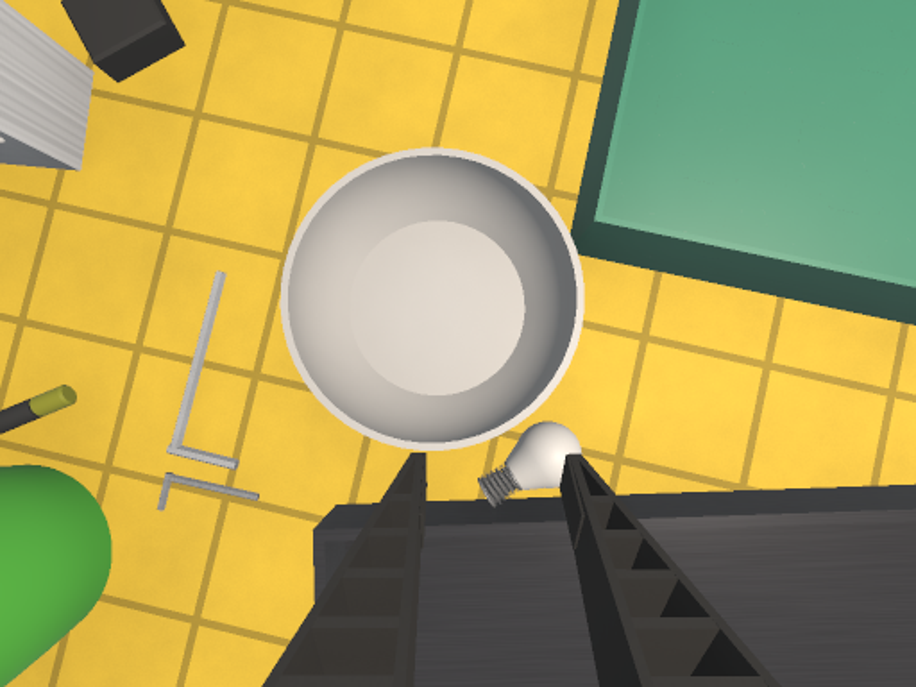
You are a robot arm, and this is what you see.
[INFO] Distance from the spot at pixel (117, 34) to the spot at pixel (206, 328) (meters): 0.129 m
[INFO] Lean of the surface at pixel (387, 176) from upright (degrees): 13 deg
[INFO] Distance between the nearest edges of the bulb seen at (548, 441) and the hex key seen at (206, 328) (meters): 0.105 m
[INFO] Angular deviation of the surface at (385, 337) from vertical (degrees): 90 deg
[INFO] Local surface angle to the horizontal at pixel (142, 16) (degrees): 0 deg
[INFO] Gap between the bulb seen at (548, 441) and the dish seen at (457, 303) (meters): 0.012 m
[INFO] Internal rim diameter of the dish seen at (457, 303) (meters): 0.107 m
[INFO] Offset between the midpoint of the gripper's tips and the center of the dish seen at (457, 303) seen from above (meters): 0.059 m
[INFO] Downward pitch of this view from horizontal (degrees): 87 deg
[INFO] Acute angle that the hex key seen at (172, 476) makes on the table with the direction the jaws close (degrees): 11 deg
